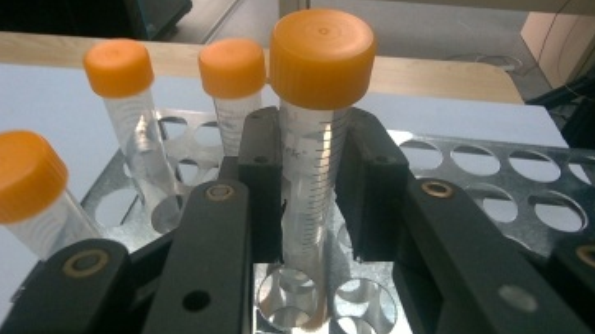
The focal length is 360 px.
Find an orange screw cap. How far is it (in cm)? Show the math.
Pixel: (322, 38)
Opposite edges: (270, 60), (372, 60)
Size in the image = 372 - 270 = 102 px
True size ≈ 1.8 cm
Depth = focal length · true size / size in the image = 360 · 1.8 / 102 = 6.4 cm
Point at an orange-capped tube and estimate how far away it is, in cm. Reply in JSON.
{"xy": [230, 60], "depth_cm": 11.1}
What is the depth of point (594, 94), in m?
1.066
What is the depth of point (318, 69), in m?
0.059
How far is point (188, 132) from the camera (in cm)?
16.9
